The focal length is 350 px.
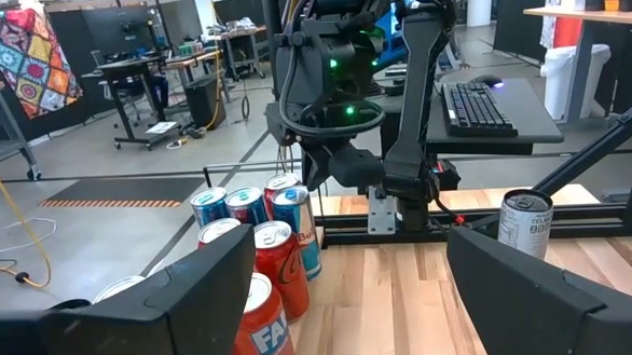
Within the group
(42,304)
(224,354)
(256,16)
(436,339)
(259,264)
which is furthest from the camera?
(256,16)

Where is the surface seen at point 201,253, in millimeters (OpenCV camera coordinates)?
(-27, 18, 83)

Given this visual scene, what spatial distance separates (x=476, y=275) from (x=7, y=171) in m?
5.339

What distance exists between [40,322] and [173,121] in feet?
16.246

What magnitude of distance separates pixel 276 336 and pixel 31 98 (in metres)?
6.051

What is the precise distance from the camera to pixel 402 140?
573 millimetres

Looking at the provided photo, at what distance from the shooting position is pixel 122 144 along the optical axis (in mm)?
4363

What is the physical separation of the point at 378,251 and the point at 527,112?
644 millimetres

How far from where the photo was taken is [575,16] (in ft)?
7.176

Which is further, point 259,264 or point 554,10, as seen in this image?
point 554,10

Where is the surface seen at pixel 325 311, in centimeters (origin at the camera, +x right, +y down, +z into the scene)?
(1.4, 19.8, 51.6)

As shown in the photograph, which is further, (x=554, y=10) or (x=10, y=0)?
(x=10, y=0)

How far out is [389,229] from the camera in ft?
2.102

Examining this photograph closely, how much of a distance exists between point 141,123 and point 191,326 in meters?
5.152

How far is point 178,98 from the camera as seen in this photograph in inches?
199.61

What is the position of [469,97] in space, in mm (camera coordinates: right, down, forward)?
(466, -242, 1051)

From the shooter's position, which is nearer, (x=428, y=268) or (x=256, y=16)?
(x=428, y=268)

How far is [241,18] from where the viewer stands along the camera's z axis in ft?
19.150

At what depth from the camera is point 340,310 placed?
0.514 metres

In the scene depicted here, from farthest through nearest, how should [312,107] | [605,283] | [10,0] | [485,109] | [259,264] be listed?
[10,0]
[485,109]
[605,283]
[259,264]
[312,107]

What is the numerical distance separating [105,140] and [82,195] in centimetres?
168.1

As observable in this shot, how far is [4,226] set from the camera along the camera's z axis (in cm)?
283.4

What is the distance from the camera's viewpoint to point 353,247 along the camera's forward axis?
63.9 centimetres
